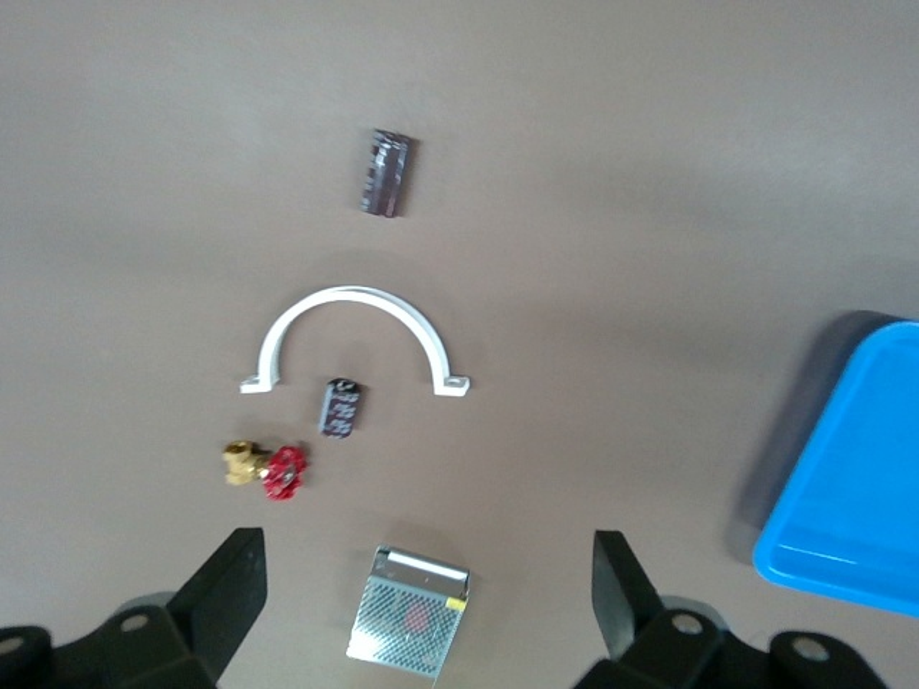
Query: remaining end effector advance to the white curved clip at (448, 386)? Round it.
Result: Only counting the approach direction, the white curved clip at (448, 386) is forward of the fingertip plane by 12 in.
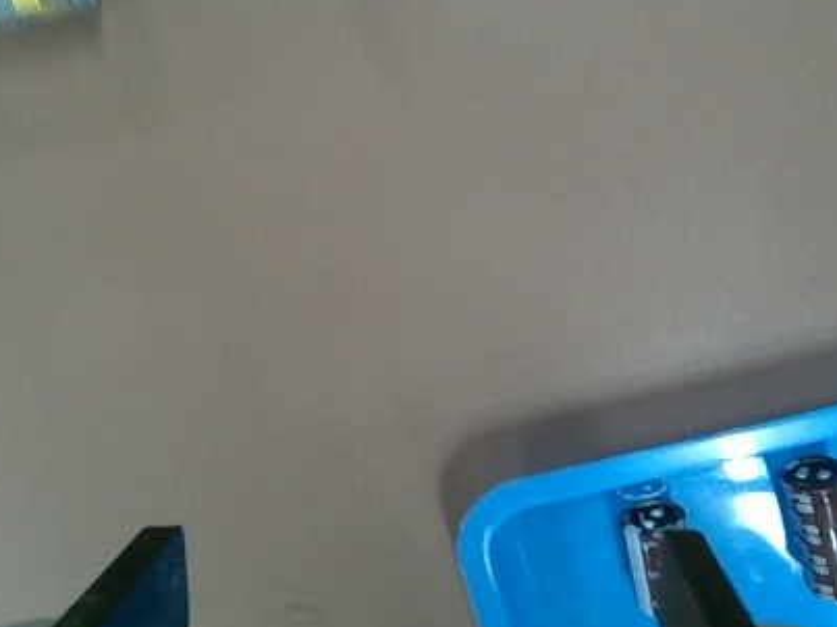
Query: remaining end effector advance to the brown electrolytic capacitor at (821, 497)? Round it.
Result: Only counting the approach direction, the brown electrolytic capacitor at (821, 497) is forward of the fingertip plane by 7 in.
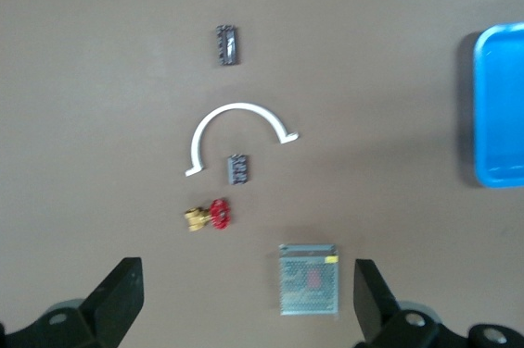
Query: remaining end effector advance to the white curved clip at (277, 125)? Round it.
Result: Only counting the approach direction, the white curved clip at (277, 125) is forward of the fingertip plane by 17 in.
